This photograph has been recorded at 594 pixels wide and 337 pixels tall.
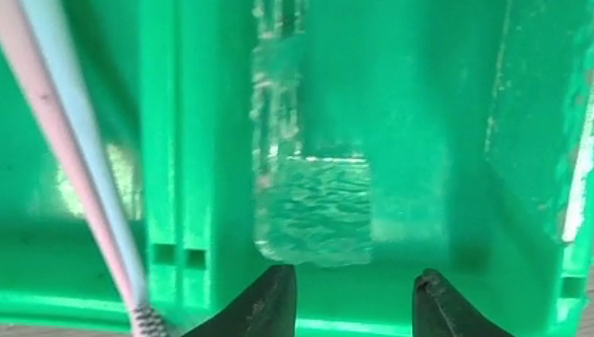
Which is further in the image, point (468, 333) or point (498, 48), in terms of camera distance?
point (498, 48)

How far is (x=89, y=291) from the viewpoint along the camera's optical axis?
234 mm

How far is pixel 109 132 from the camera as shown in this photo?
0.859ft

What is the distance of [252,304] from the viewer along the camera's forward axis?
0.11 metres

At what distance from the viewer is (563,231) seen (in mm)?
171

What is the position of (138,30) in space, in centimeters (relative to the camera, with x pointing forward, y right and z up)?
(25.0, -6.0, 5.3)

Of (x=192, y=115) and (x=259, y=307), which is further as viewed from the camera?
(x=192, y=115)

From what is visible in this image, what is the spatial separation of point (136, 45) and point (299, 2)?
0.216 feet

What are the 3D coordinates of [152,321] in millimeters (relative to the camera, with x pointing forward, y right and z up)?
(218, -50, -53)

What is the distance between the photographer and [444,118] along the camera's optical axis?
244 millimetres

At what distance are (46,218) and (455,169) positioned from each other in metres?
0.17

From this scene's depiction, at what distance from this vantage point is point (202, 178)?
0.18 meters

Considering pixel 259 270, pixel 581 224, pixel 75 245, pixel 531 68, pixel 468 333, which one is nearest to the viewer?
pixel 468 333

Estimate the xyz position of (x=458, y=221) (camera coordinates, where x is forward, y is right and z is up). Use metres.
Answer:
(0.253, 0.068, -0.022)

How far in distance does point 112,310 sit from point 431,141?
0.14 metres

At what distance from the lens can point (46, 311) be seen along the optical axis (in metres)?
0.23

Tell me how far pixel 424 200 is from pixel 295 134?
5.9 cm

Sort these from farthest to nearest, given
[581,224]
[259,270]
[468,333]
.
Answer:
[259,270] → [581,224] → [468,333]

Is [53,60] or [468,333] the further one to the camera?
[53,60]

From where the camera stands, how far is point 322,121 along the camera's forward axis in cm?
25.0

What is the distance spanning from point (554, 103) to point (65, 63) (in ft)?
0.54

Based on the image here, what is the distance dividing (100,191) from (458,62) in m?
0.14

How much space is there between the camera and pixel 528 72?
0.649ft
